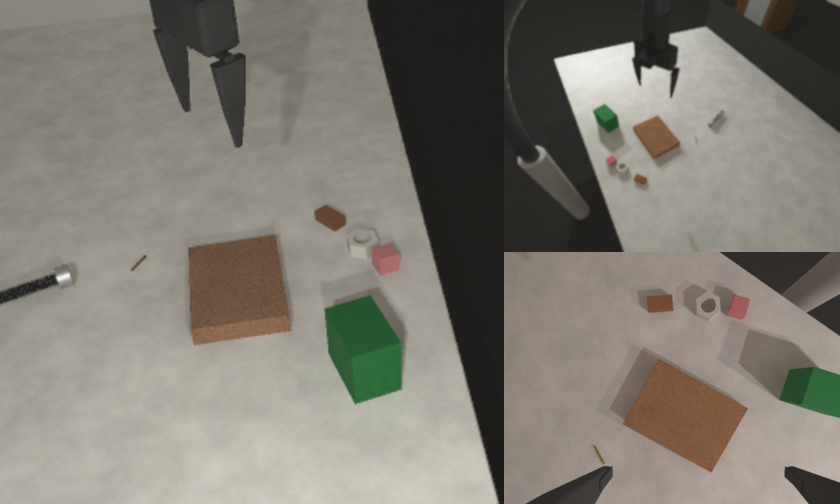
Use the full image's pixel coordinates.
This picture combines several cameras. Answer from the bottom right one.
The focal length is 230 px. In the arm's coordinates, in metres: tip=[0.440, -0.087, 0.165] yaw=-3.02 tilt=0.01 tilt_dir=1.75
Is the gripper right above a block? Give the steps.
Block: at (660, 303)
Where the gripper would land: (688, 415)
Gap right in the picture ≈ -0.048 m
Gap up in the picture ≈ 0.183 m
Picture right, in the arm's axes = (cos(yaw), sin(yaw)) = (cos(-3.02), sin(-3.02)) = (-0.993, -0.121)
Picture up, in the arm's axes = (-sin(yaw), cos(yaw)) = (0.121, -0.993)
Move = gap right · picture right + gap up · picture up = -0.048 · (-0.993, -0.121) + 0.183 · (0.121, -0.993) = (0.070, -0.176) m
Goal = tip + move = (0.440, -0.087) + (0.070, -0.176) = (0.510, -0.263) m
Length of the move = √(0.070² + (-0.176)²) = 0.189 m
Lined up (within 0.02 m)? 0.189 ≥ 0.02, so no
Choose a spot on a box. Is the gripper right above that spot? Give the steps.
Box: at (685, 415)
Where the gripper would land: (688, 415)
Gap right in the picture ≈ -0.007 m
Gap up in the picture ≈ 0.000 m
Picture right, in the arm's axes = (cos(yaw), sin(yaw)) = (cos(-3.02), sin(-3.02)) = (-0.993, -0.121)
Picture up, in the arm's axes = (-sin(yaw), cos(yaw)) = (0.121, -0.993)
Move = gap right · picture right + gap up · picture up = -0.007 · (-0.993, -0.121) + 0.000 · (0.121, -0.993) = (0.007, 0.001) m
Goal = tip + move = (0.440, -0.087) + (0.007, 0.001) = (0.447, -0.086) m
Length of the move = √(0.007² + 0.001²) = 0.007 m
Lined up (within 0.02 m)? 0.007 < 0.02, so yes
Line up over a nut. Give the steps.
Nut: at (711, 299)
Where the gripper would land: (688, 415)
Gap right in the picture ≈ 0.036 m
Gap up in the picture ≈ 0.191 m
Picture right, in the arm's axes = (cos(yaw), sin(yaw)) = (cos(-3.02), sin(-3.02)) = (-0.993, -0.121)
Picture up, in the arm's axes = (-sin(yaw), cos(yaw)) = (0.121, -0.993)
Move = gap right · picture right + gap up · picture up = 0.036 · (-0.993, -0.121) + 0.191 · (0.121, -0.993) = (-0.013, -0.194) m
Goal = tip + move = (0.440, -0.087) + (-0.013, -0.194) = (0.427, -0.281) m
Length of the move = √((-0.013)² + (-0.194)²) = 0.194 m
Lined up before the move (within 0.02 m)? 0.194 ≥ 0.02, so no
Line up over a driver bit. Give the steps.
Driver bit: at (599, 455)
Where the gripper would land: (688, 415)
Gap right in the picture ≈ -0.155 m
Gap up in the picture ≈ -0.074 m
Picture right, in the arm's axes = (cos(yaw), sin(yaw)) = (cos(-3.02), sin(-3.02)) = (-0.993, -0.121)
Picture up, in the arm's axes = (-sin(yaw), cos(yaw)) = (0.121, -0.993)
Move = gap right · picture right + gap up · picture up = -0.155 · (-0.993, -0.121) + (-0.074) · (0.121, -0.993) = (0.145, 0.092) m
Goal = tip + move = (0.440, -0.087) + (0.145, 0.092) = (0.585, 0.005) m
Length of the move = √(0.145² + 0.092²) = 0.172 m
Lined up before the move (within 0.02 m)? 0.172 ≥ 0.02, so no
